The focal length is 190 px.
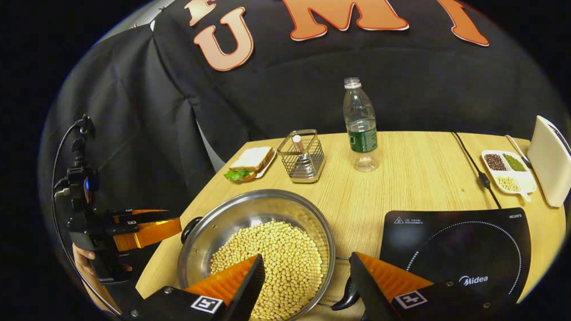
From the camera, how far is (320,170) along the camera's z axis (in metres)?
0.415

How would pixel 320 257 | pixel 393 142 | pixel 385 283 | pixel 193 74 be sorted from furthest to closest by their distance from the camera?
pixel 193 74 → pixel 393 142 → pixel 320 257 → pixel 385 283

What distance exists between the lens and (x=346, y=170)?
40.7cm

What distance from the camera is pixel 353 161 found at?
39.0cm

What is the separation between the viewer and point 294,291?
0.588ft

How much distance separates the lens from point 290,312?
0.150 metres

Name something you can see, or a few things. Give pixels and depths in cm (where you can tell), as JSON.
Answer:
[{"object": "black cable", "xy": [475, 165]}, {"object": "black induction cooktop", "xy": [455, 248]}, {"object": "pot", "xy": [239, 214], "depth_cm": 30.4}, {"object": "white box", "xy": [551, 160]}]

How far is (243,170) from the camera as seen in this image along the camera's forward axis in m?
0.484

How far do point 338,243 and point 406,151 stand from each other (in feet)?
1.047

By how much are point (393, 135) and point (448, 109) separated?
0.701 ft

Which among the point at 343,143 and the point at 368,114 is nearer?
the point at 368,114

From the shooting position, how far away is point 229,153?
877 mm

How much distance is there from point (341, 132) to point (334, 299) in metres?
0.536

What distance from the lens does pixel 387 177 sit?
339 mm

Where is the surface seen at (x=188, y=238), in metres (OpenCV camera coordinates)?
(-0.169, 0.142, 0.247)

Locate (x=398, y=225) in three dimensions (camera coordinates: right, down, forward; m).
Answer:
(0.148, 0.095, 0.192)

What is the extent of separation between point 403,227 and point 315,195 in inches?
8.00

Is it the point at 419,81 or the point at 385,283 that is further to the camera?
the point at 419,81
